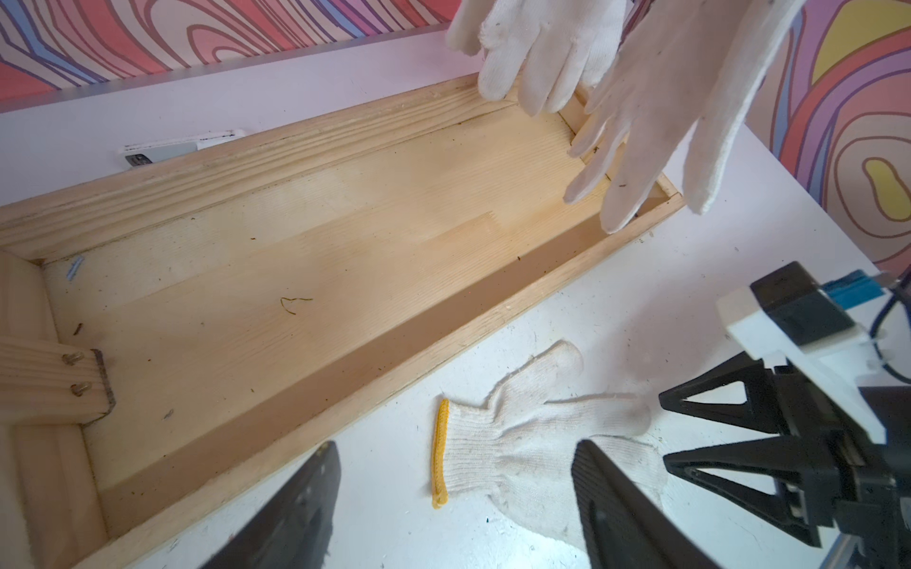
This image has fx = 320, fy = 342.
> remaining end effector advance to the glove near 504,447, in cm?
~11.9 cm
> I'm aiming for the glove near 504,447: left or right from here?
Right
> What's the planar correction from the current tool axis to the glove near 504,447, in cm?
Right 4.0 cm, down 15.4 cm
